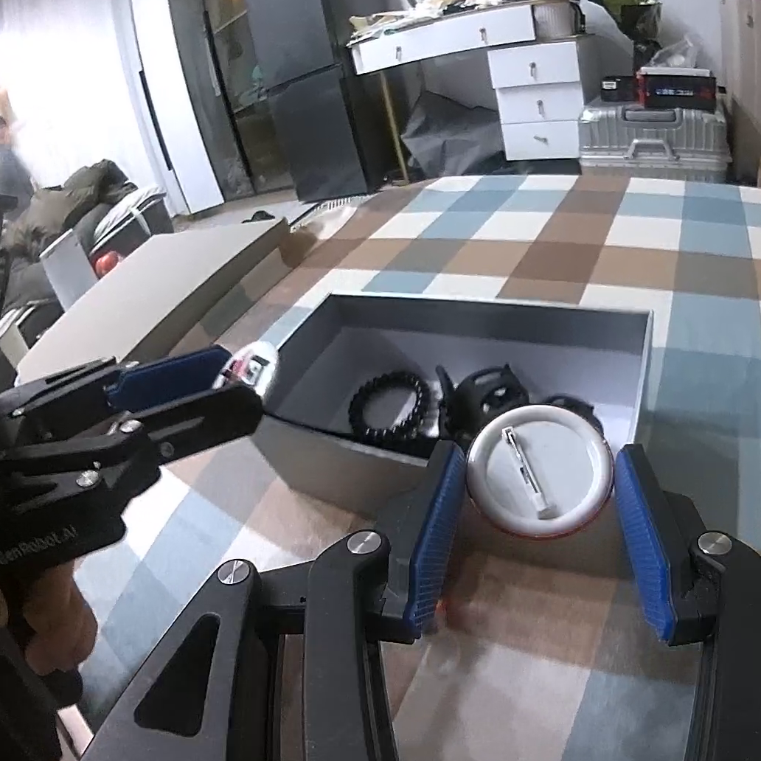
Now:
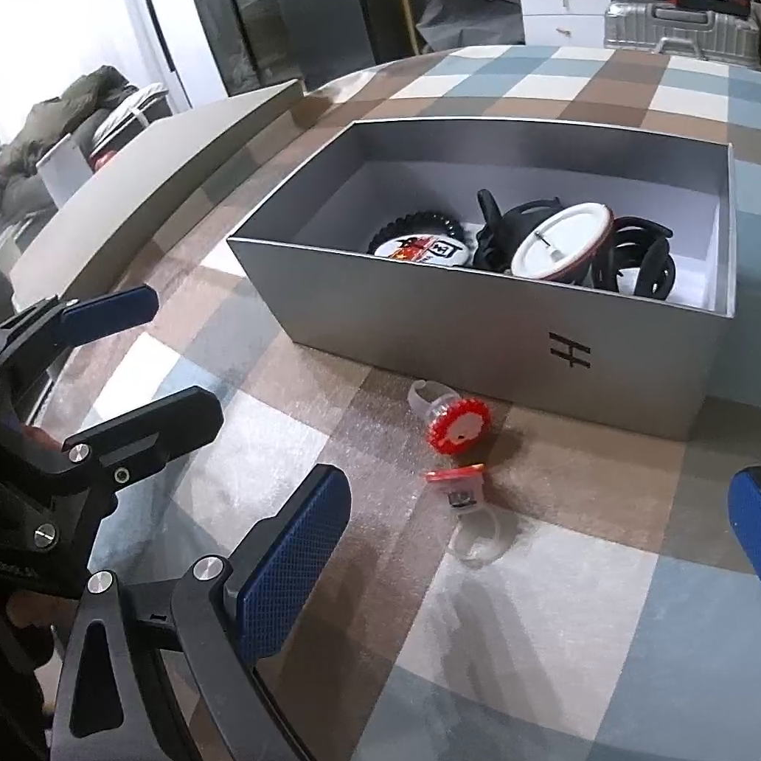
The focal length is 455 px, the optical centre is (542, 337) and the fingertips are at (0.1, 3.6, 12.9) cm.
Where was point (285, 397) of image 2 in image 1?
[284, 534]
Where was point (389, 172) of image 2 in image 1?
[364, 337]
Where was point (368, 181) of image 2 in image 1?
[346, 343]
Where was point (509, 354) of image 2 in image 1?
[468, 512]
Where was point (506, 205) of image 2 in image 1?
[461, 375]
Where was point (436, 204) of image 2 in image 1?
[407, 365]
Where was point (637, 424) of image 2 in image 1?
[573, 565]
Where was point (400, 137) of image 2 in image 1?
[372, 310]
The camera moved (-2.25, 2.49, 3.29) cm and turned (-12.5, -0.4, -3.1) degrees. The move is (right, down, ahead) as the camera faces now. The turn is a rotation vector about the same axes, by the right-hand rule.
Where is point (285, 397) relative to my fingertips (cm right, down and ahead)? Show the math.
Same point in image 1: (284, 534)
Lens distortion: too large to triangulate
Estimated depth ≈ 17.4 cm
Right of the camera ≈ -11.2 cm
Down from the camera ≈ 2.6 cm
From the fingertips = (right, down, depth) - fingertips = (-11.2, 2.6, 17.4) - (0.1, 3.6, 12.9) = (-11.3, -1.0, 4.5) cm
If I closed now, would that point be between the fingertips? no
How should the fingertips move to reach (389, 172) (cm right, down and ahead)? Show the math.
Same point in image 1: (364, 337)
Lens distortion: too large to triangulate
Estimated depth ≈ 21.8 cm
Right of the camera ≈ -8.0 cm
Down from the camera ≈ -8.7 cm
From the fingertips = (right, down, depth) - fingertips = (-8.0, -8.7, 21.8) - (0.1, 3.6, 12.9) = (-8.1, -12.3, 8.9) cm
If I closed now, would that point be between the fingertips? no
